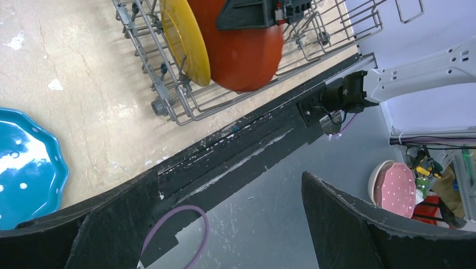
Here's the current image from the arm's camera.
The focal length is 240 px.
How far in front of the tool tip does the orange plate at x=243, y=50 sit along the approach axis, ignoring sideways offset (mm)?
193 millimetres.
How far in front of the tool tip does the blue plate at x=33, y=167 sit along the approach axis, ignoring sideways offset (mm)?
110 millimetres.
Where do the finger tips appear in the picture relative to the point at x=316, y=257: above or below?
Above.
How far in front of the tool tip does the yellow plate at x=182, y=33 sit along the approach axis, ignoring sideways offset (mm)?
220 millimetres.
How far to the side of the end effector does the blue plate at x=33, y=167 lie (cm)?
28.4 centimetres to the left.
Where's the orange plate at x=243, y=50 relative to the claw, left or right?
Right.
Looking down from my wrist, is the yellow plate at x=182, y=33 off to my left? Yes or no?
Yes.
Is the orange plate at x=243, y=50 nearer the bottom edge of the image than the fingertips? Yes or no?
No.
